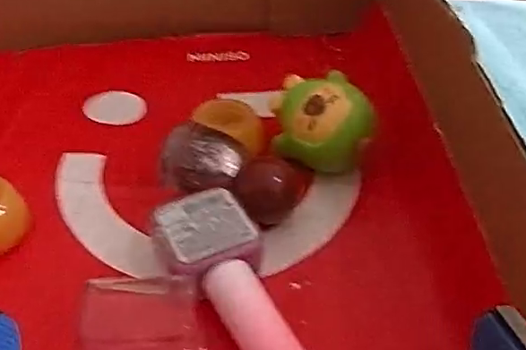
will need to grip the green toy seen at (329,121), how wide is it
It measures about 4.4 cm.
How far away from the viewer does the green toy seen at (329,121) sit?
Roughly 22.5 cm from the viewpoint.
Depth estimate for the pink bottle seen at (204,234), please.
Depth: 18.9 cm.
